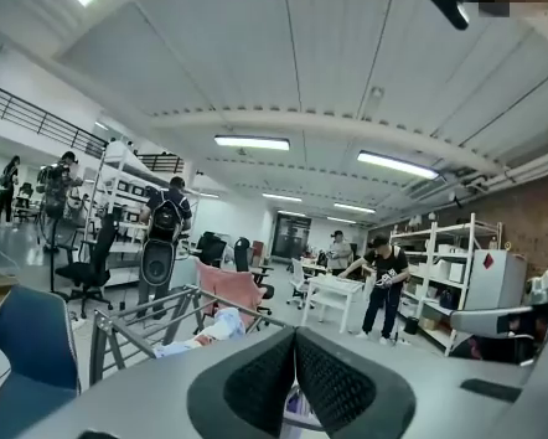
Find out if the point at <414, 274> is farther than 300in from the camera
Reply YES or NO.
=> NO.
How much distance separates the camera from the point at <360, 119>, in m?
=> It's 2.127m away.
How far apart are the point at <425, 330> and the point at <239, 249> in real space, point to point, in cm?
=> 315.1cm or so.
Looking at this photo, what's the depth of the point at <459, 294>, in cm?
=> Its depth is about 186.2cm.
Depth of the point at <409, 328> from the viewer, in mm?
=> It's roughly 2353mm from the lens.
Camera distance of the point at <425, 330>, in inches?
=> It's 80.9in away.
